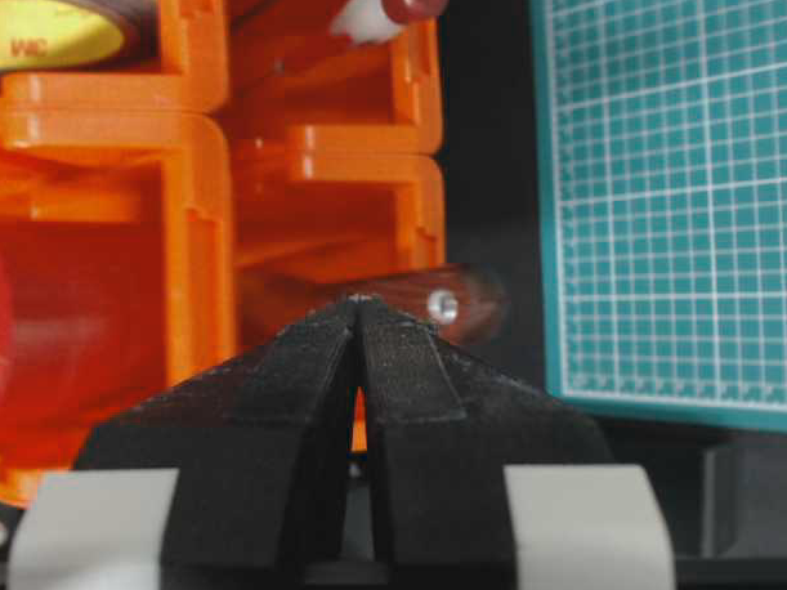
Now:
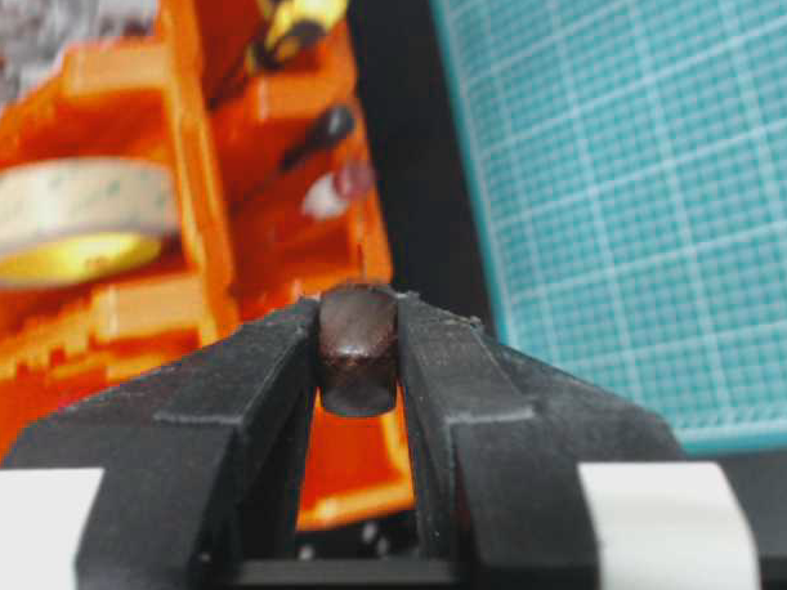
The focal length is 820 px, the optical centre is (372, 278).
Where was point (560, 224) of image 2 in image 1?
[648, 119]
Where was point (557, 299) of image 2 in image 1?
[625, 213]
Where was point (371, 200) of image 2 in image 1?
[430, 32]
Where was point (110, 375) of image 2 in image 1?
[35, 213]
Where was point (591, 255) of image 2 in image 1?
[685, 165]
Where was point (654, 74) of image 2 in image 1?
out of view
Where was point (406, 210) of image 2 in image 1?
[445, 74]
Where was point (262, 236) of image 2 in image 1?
[264, 68]
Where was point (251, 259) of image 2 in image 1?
[246, 97]
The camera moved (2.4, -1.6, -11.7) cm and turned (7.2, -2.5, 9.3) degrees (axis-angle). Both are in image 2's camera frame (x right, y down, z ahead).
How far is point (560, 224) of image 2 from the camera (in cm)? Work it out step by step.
Same point in image 1: (648, 119)
Lens distortion: small
With the camera's turn undone = (648, 119) rotated by (-7.2, 2.5, -9.3) degrees = (661, 177)
Disparity in x = 661 - 560 = 101 px
Pixels from centre = 661 - 372 = 289 px
Depth = (focal length * move right - pixels from centre * move ahead) / disparity = (820 * 2.4 - 289 * (-11.7)) / 101 = (1968 - (-3381.3)) / 101 = 5349.3 / 101 = 53.0 cm
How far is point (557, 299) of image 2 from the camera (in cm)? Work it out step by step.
Same point in image 1: (625, 213)
Lens distortion: small
With the camera's turn undone = (625, 213) rotated by (-7.2, 2.5, -9.3) degrees = (658, 272)
Disparity in x = 658 - 557 = 101 px
Pixels from centre = 658 - 372 = 286 px
Depth = (focal length * move right - pixels from centre * move ahead) / disparity = (820 * 2.4 - 286 * (-11.7)) / 101 = (1968 - (-3346.2)) / 101 = 5314.2 / 101 = 52.6 cm
